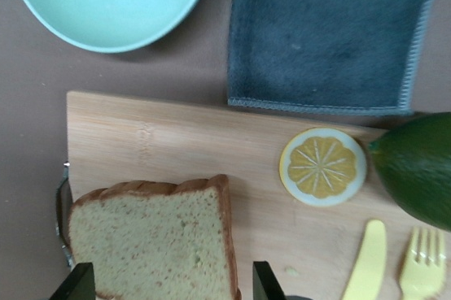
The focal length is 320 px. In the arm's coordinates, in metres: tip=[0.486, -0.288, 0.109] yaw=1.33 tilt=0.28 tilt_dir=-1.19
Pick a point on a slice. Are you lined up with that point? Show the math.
Slice: at (153, 244)
Going straight down, the gripper lands at: (202, 207)
Gap right in the picture ≈ -0.041 m
Gap up in the picture ≈ -0.037 m
Picture right, in the arm's axes = (cos(yaw), sin(yaw)) = (cos(1.33), sin(1.33)) = (0.238, 0.971)
Picture up, in the arm's axes = (-sin(yaw), cos(yaw)) = (-0.971, 0.238)
Move = gap right × picture right + gap up × picture up = -0.041 × (0.238, 0.971) + (-0.037) × (-0.971, 0.238) = (0.026, -0.049) m
Goal = tip + move = (0.486, -0.288) + (0.026, -0.049) = (0.512, -0.337) m
Length of the move = √(0.026² + (-0.049)²) = 0.055 m
Lined up (within 0.02 m)? 0.055 ≥ 0.02, so no
